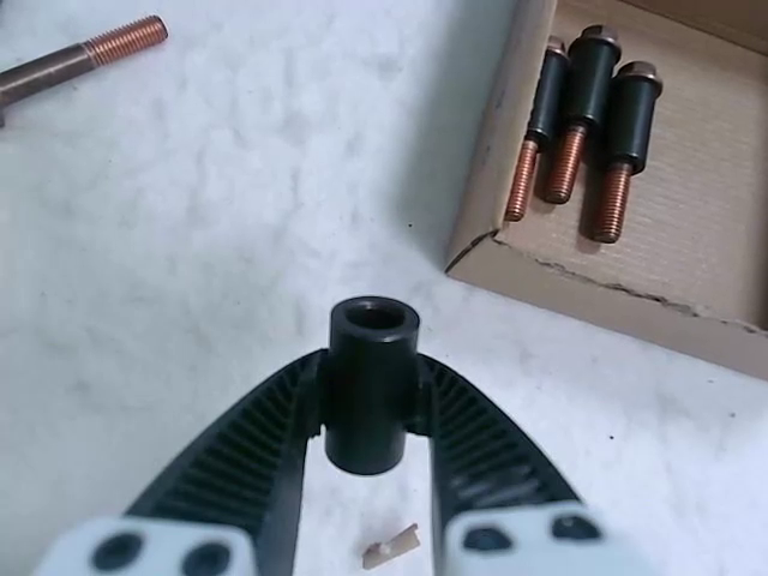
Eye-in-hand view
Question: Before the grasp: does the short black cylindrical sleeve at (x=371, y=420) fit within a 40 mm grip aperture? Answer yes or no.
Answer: Yes.

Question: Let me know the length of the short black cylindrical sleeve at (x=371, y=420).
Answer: Approx. 42 mm.

